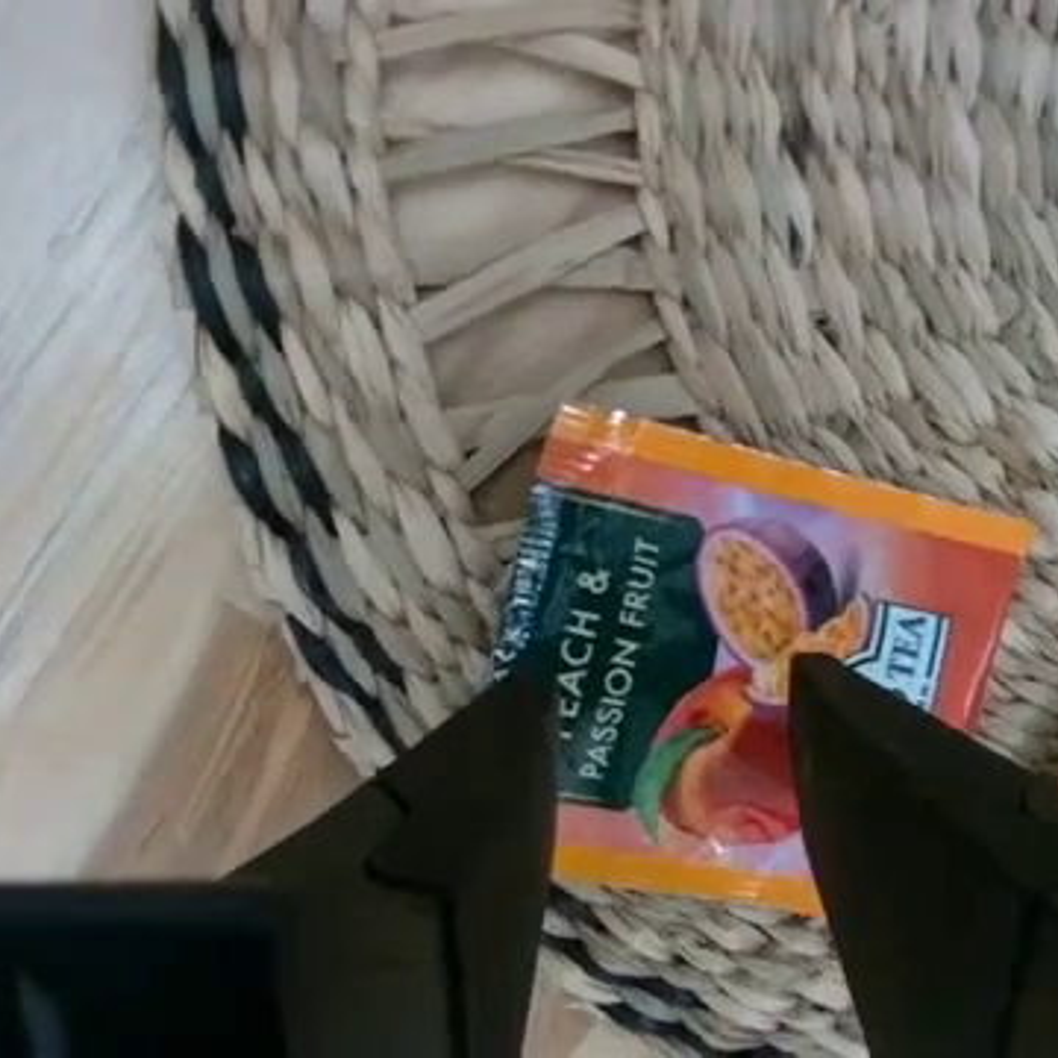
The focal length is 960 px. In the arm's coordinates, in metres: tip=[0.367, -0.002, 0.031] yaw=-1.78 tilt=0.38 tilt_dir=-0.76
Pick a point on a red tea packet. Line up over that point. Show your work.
Red tea packet: at (750, 692)
Where the gripper would land: (635, 673)
Gap right in the image ≈ 0.016 m
Gap up in the image ≈ -0.004 m
Image right, in the arm's axes = (cos(yaw), sin(yaw)) = (cos(-1.78), sin(-1.78)) = (-0.208, -0.978)
Image up, in the arm's axes = (-sin(yaw), cos(yaw)) = (0.978, -0.208)
Move = gap right × image right + gap up × image up = 0.016 × (-0.208, -0.978) + (-0.004) × (0.978, -0.208) = (-0.007, -0.015) m
Target = tip + move = (0.367, -0.002) + (-0.007, -0.015) = (0.360, -0.017) m
Length of the move = √((-0.007)² + (-0.015)²) = 0.017 m
Already lined up (within 0.02 m)? 0.017 < 0.02, so yes
